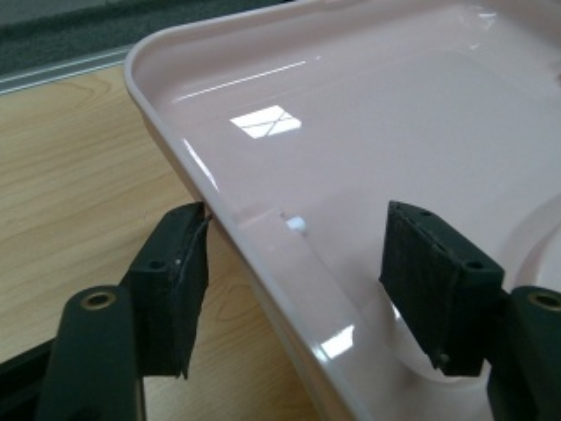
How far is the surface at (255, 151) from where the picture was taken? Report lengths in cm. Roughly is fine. Approximately 15 centimeters
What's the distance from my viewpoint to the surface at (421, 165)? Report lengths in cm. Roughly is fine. Approximately 16 centimeters
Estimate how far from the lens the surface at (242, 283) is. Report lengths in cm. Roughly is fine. Approximately 20 centimeters
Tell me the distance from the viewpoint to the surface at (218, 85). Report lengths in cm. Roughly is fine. Approximately 17 centimeters
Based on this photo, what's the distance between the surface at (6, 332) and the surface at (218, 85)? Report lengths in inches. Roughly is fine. Approximately 6 inches
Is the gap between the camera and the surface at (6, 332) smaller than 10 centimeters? Nope
